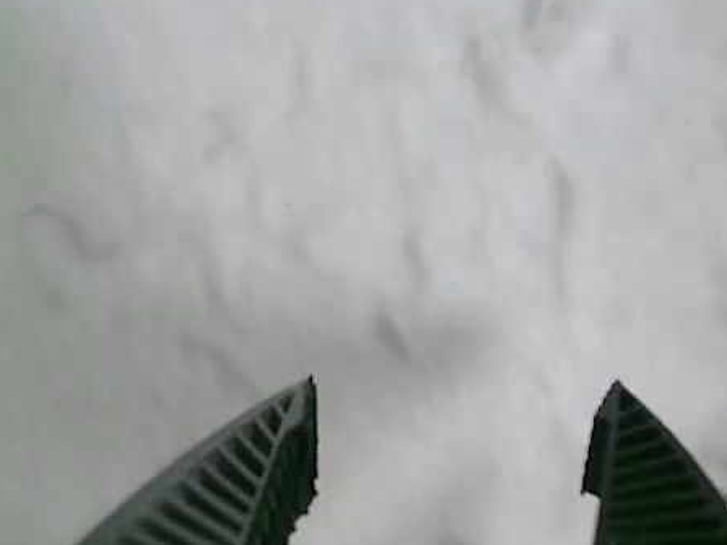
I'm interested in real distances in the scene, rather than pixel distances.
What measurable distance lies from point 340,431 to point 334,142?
0.180ft

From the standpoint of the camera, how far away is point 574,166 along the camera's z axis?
0.442 feet

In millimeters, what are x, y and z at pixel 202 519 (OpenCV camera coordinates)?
(-20, 31, 93)

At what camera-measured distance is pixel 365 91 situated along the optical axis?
13.8 cm

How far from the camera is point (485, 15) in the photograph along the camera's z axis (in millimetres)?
135

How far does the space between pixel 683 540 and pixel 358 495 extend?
0.216 feet

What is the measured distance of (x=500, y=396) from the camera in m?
0.14

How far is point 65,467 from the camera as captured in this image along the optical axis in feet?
0.48

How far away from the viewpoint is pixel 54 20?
0.14 metres

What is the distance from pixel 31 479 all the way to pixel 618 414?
113mm

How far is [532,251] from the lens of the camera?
5.36 inches

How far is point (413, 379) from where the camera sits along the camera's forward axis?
0.14 m

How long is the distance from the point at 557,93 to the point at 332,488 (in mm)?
84

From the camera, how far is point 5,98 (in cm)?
14.6

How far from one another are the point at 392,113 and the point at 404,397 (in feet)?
0.17

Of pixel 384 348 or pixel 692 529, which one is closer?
pixel 692 529

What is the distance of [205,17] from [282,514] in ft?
0.30

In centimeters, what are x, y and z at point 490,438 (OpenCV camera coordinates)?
(2.3, 3.1, 13.8)

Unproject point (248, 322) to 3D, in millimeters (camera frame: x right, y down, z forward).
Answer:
(-22, 10, 142)

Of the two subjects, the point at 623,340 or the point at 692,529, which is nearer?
the point at 692,529

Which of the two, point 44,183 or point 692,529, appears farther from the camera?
point 44,183
